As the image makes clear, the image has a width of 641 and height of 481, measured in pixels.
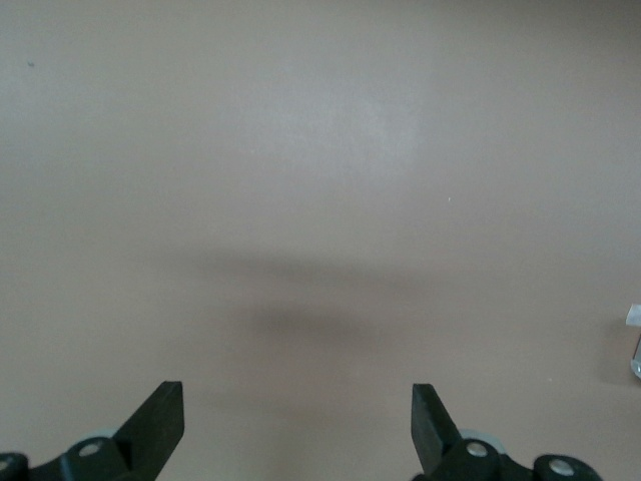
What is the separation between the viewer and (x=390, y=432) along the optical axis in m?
0.589

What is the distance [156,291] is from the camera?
1.844ft

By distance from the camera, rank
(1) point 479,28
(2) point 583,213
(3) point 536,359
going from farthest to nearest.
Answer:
(3) point 536,359
(2) point 583,213
(1) point 479,28

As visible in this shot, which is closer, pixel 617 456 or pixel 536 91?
pixel 536 91

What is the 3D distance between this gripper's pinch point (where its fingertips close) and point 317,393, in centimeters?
44.7

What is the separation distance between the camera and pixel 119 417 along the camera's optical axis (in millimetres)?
594

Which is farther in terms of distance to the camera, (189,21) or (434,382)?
(434,382)

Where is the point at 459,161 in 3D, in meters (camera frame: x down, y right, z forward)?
(-0.113, 0.184, 0.525)

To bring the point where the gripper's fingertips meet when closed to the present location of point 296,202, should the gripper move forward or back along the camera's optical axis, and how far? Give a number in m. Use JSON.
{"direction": "forward", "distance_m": 0.374}

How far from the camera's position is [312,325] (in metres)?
0.565

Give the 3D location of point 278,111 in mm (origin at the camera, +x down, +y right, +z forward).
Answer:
(-179, -60, 520)

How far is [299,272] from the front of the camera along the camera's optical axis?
1.816 ft

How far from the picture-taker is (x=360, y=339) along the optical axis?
567 millimetres

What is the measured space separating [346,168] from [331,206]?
0.056 metres

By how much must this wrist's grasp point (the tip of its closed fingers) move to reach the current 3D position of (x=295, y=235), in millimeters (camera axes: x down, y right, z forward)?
(-75, -28, 381)

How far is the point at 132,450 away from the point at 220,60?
507 millimetres

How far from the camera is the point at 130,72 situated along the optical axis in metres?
0.515

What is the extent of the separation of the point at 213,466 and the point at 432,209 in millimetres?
515

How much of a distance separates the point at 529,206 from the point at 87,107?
62.0 cm

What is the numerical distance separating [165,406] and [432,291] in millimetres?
469

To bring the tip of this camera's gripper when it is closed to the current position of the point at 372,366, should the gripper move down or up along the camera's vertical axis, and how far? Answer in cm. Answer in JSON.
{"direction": "down", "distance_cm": 11.7}

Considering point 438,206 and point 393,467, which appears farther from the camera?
point 393,467

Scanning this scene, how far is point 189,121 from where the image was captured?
52.4cm

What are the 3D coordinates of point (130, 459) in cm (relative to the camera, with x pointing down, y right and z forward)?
(6.3, -5.7, 11.3)

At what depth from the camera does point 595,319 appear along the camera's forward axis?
1.822 feet

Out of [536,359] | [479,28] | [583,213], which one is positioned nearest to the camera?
[479,28]

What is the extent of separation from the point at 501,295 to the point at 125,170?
55.8 centimetres
